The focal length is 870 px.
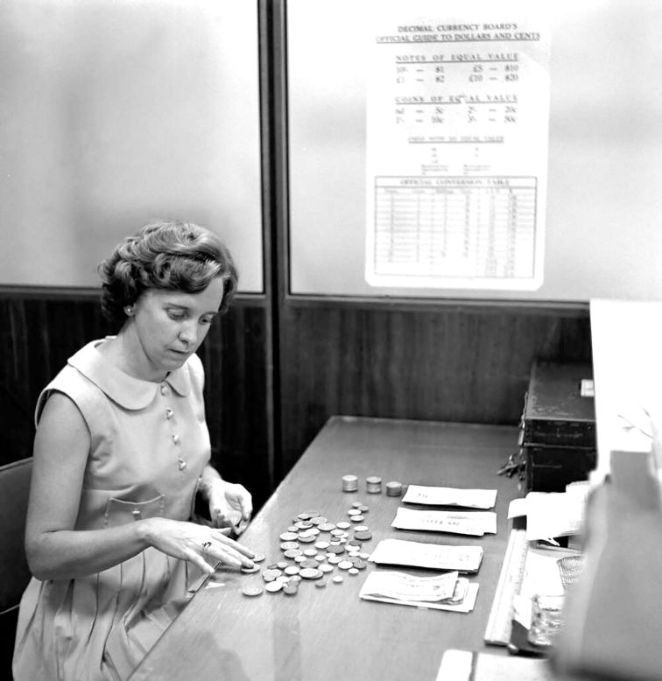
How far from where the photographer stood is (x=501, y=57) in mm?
2271

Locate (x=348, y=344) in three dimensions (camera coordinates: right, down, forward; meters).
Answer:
(0.05, 0.01, 2.51)

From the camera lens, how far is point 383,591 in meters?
1.48

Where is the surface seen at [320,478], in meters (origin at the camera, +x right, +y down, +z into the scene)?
(-0.03, 0.33, 2.07)

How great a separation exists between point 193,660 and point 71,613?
574mm

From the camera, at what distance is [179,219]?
2.52m

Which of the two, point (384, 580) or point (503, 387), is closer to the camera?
point (384, 580)

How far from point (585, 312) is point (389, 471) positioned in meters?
0.70

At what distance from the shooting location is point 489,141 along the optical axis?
2.31 metres

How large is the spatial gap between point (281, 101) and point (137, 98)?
0.42m

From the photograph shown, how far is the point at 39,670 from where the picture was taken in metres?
1.73

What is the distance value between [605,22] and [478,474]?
1.19m

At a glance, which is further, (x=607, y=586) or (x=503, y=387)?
(x=503, y=387)

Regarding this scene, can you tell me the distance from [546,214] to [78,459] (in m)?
1.36

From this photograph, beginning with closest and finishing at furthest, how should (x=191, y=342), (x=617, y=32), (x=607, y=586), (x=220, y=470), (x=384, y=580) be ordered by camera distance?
(x=607, y=586) < (x=384, y=580) < (x=191, y=342) < (x=617, y=32) < (x=220, y=470)

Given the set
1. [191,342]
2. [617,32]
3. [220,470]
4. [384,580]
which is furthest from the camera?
[220,470]

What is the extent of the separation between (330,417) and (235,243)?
58cm

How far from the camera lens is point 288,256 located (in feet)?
8.17

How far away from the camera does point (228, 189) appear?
8.10 feet

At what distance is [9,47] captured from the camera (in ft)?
8.27

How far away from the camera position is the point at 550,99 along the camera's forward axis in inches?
89.4

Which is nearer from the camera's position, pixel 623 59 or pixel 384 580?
pixel 384 580

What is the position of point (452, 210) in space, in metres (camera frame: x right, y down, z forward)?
(0.33, -0.35, 2.36)
